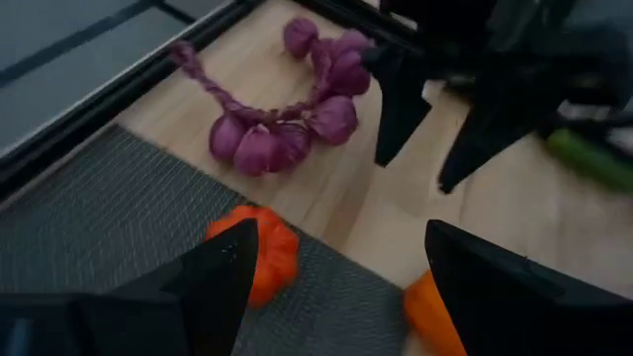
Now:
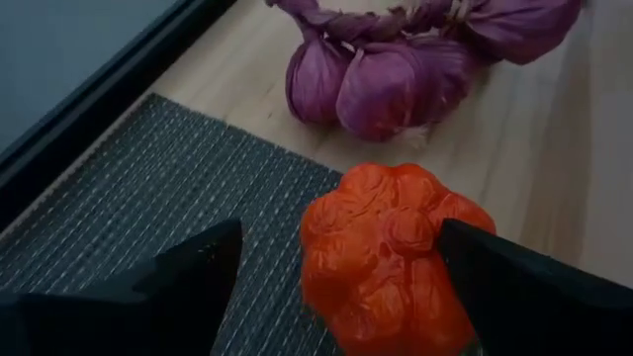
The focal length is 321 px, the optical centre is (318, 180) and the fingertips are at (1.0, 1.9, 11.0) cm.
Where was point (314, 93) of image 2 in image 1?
[224, 146]
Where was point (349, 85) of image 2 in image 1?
[242, 148]
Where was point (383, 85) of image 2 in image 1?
[257, 152]
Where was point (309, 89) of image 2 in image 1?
[222, 144]
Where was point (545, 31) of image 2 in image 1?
[337, 136]
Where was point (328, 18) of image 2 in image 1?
[238, 108]
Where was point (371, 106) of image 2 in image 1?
[254, 160]
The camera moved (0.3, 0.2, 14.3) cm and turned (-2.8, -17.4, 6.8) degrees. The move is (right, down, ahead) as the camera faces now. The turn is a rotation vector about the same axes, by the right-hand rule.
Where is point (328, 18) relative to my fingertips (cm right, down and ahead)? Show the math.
Match in image 1: (238, 108)
Lens distortion: small
Without the rotation = (238, 108) rotated by (2.8, 17.4, -6.8) degrees = (328, 98)
Shift in y = 98 - 18 = 80 px
Pixels from centre = 98 - 180 = -82 px
Depth = (focal length * move down - pixels from centre * move ahead) / shift = (321 * 0.2 - (-82) * 14.3) / 80 = (64.2 - (-1172.6)) / 80 = 1236.8 / 80 = 15.5 cm
Right of the camera = (x - centre x) * depth / focal length = (328 - 318) * 15.5 / 321 = 0.5 cm
Down from the camera = (y - centre y) * depth / focal length = (18 - 180) * 15.5 / 321 = -7.8 cm
Offset = (right, down, depth) - fingertips = (0.5, -7.8, 15.5) - (1.0, 1.9, 11.0) = (-0.5, -9.7, 4.5) cm
If I closed now, would that point be between the fingertips? no
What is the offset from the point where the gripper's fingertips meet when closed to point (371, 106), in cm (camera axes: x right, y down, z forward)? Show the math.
Match in image 1: (254, 160)
Lens distortion: small
Without the rotation = (254, 160) rotated by (2.8, 17.4, -6.8) degrees = (349, 146)
Shift in y = 146 - 106 = 40 px
Pixels from centre = 146 - 180 = -34 px
Depth = (focal length * move down - pixels from centre * move ahead) / shift = (321 * 0.2 - (-34) * 14.3) / 40 = (64.2 - (-486.2)) / 40 = 550.4 / 40 = 13.8 cm
Right of the camera = (x - centre x) * depth / focal length = (371 - 318) * 13.8 / 321 = 2.3 cm
Down from the camera = (y - centre y) * depth / focal length = (106 - 180) * 13.8 / 321 = -3.2 cm
Offset = (right, down, depth) - fingertips = (2.3, -3.2, 13.8) - (1.0, 1.9, 11.0) = (1.3, -5.1, 2.8) cm
If I closed now, would that point be between the fingertips? no
